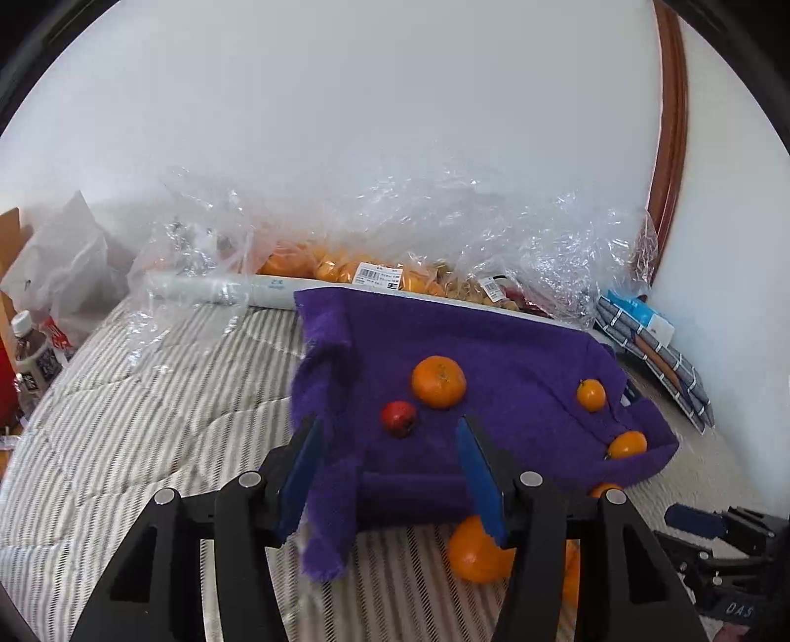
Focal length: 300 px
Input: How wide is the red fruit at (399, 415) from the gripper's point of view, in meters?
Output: 0.023
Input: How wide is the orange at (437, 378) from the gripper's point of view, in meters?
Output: 0.041
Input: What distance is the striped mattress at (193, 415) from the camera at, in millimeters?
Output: 176
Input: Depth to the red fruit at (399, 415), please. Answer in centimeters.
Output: 19.1
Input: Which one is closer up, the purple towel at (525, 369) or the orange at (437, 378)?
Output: orange
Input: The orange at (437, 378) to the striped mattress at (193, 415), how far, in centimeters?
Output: 17.9
